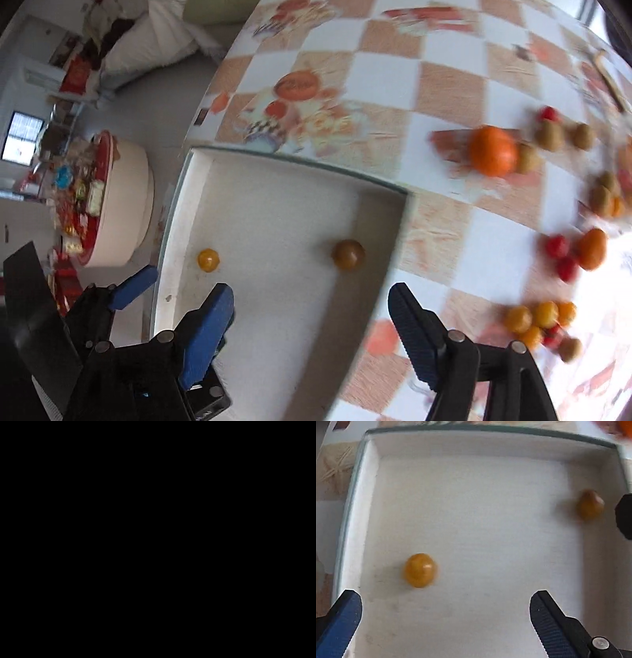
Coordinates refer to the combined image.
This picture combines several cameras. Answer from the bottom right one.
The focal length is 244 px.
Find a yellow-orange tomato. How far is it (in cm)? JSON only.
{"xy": [419, 570], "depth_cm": 15.2}
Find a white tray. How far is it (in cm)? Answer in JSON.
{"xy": [482, 443], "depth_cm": 18.4}
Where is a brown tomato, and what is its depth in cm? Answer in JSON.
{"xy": [590, 505], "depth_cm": 16.3}
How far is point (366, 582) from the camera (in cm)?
17.2
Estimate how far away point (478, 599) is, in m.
0.162
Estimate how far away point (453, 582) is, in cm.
16.7
